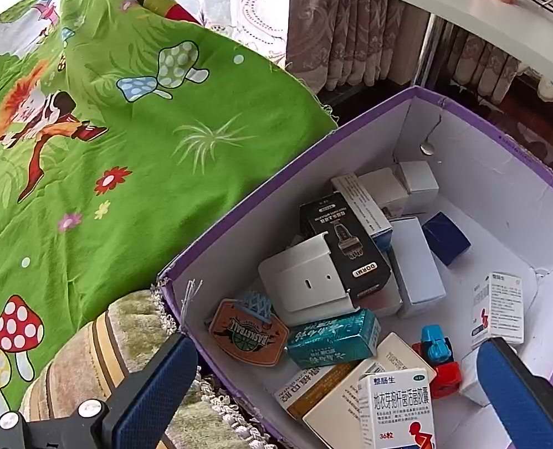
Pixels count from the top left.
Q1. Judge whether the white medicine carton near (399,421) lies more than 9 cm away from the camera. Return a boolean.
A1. true

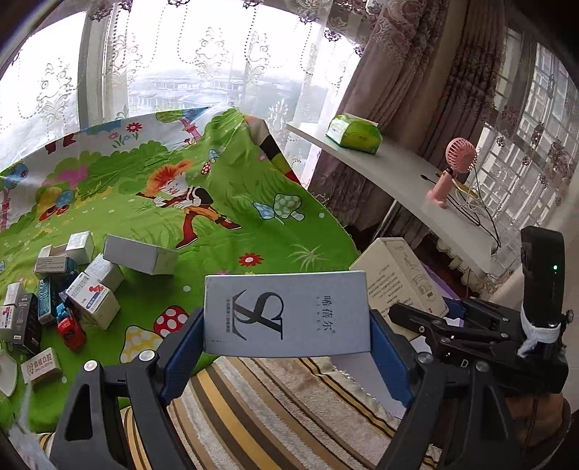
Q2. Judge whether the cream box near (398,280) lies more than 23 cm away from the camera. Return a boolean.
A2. false

